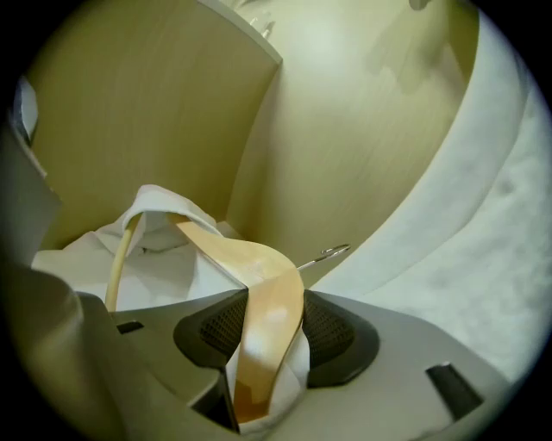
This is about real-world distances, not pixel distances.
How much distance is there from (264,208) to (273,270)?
27.9 cm

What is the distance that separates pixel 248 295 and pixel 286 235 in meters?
0.261

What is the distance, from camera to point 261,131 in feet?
0.995

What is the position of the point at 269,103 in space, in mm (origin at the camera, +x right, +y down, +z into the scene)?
(-19, -307, 267)

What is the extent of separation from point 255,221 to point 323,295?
0.339m

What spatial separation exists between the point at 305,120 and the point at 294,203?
196mm

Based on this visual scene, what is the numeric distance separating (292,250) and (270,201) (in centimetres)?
14.6

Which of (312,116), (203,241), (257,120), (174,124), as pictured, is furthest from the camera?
(257,120)

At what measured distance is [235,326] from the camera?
75mm

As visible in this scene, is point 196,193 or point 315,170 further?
point 196,193

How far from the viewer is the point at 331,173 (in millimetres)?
250

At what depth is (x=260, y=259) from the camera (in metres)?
0.110

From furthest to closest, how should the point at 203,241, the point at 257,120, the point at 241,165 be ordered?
the point at 241,165
the point at 257,120
the point at 203,241

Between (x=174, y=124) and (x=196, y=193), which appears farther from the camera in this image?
(x=196, y=193)

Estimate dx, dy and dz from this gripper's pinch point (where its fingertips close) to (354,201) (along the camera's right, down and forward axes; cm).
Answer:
(16.5, -9.7, 13.3)

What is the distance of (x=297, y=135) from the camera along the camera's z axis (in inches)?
10.32

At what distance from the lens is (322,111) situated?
21.8 centimetres

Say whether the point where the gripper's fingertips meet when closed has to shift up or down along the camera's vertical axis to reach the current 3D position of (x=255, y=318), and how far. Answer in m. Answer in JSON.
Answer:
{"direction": "down", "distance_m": 0.020}

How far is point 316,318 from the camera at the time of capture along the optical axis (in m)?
0.076

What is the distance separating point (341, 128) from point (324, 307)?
29.7 centimetres

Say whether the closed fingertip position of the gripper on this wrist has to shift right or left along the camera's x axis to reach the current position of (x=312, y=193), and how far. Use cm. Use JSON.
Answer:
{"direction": "right", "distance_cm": 8.7}

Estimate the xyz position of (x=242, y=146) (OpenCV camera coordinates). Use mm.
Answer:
(-100, -223, 345)

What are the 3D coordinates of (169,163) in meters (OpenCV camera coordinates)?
(-0.230, -0.128, 0.219)

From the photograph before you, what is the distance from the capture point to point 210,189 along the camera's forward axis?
35.6 cm

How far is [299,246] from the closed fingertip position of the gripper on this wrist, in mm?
242

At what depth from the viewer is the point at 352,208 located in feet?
0.804

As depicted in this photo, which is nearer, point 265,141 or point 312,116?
point 312,116
